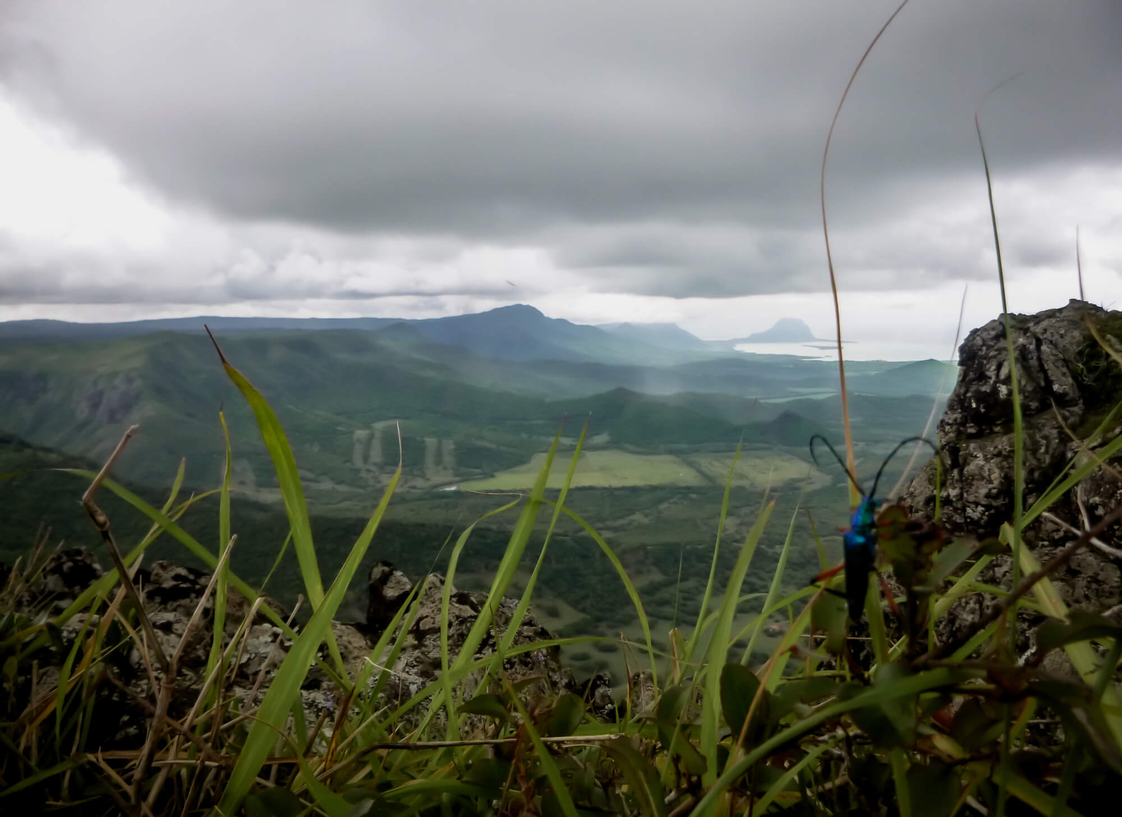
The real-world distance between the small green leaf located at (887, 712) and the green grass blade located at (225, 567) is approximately 29 cm.
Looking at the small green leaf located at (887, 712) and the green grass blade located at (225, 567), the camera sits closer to the small green leaf.
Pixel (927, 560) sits 18 cm from the camera.
